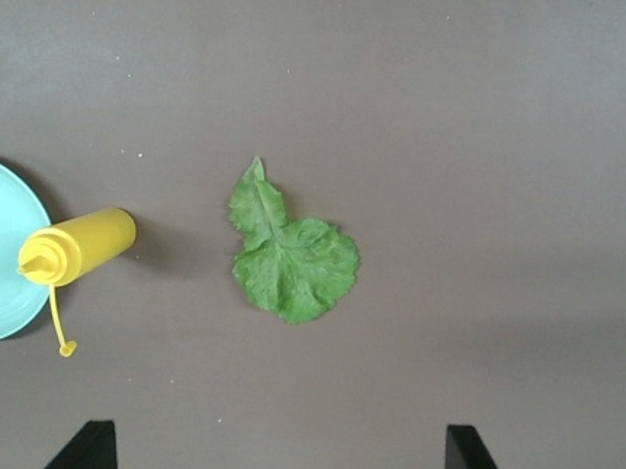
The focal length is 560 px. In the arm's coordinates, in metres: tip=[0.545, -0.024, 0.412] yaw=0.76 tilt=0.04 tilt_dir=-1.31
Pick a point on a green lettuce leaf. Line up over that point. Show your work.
Green lettuce leaf: at (295, 267)
Where the gripper would land: (316, 232)
Error right in the picture ≈ -0.022 m
Error up in the picture ≈ -0.037 m
Picture right, in the arm's axes = (cos(yaw), sin(yaw)) = (cos(0.76), sin(0.76)) = (0.725, 0.689)
Picture up, in the arm's axes = (-sin(yaw), cos(yaw)) = (-0.689, 0.725)
Move = error right · picture right + error up · picture up = -0.022 · (0.725, 0.689) + (-0.037) · (-0.689, 0.725) = (0.010, -0.042) m
New position = tip + move = (0.545, -0.024) + (0.010, -0.042) = (0.555, -0.066) m
Length of the move = √(0.010² + (-0.042)²) = 0.043 m
Already lined up (within 0.02 m)? 0.043 ≥ 0.02, so no
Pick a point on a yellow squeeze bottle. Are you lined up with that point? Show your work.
Yellow squeeze bottle: at (60, 253)
Where the gripper would land: (316, 232)
Error right in the picture ≈ -0.191 m
Error up in the picture ≈ 0.008 m (measured in the arm's xy plane; from this camera angle, the point appears below the landing spot)
Picture right, in the arm's axes = (cos(yaw), sin(yaw)) = (cos(0.76), sin(0.76)) = (0.725, 0.689)
Picture up, in the arm's axes = (-sin(yaw), cos(yaw)) = (-0.689, 0.725)
Move = error right · picture right + error up · picture up = -0.191 · (0.725, 0.689) + 0.008 · (-0.689, 0.725) = (-0.144, -0.126) m
New position = tip + move = (0.545, -0.024) + (-0.144, -0.126) = (0.401, -0.150) m
Length of the move = √((-0.144)² + (-0.126)²) = 0.191 m
Lined up (within 0.02 m)? 0.191 ≥ 0.02, so no
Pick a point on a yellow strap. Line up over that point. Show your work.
Yellow strap: at (66, 347)
Where the gripper would land: (316, 232)
Error right in the picture ≈ -0.213 m
Error up in the picture ≈ -0.080 m
Picture right, in the arm's axes = (cos(yaw), sin(yaw)) = (cos(0.76), sin(0.76)) = (0.725, 0.689)
Picture up, in the arm's axes = (-sin(yaw), cos(yaw)) = (-0.689, 0.725)
Move = error right · picture right + error up · picture up = -0.213 · (0.725, 0.689) + (-0.080) · (-0.689, 0.725) = (-0.099, -0.205) m
New position = tip + move = (0.545, -0.024) + (-0.099, -0.205) = (0.446, -0.229) m
Length of the move = √((-0.099)² + (-0.205)²) = 0.228 m
Already lined up (within 0.02 m)? 0.228 ≥ 0.02, so no
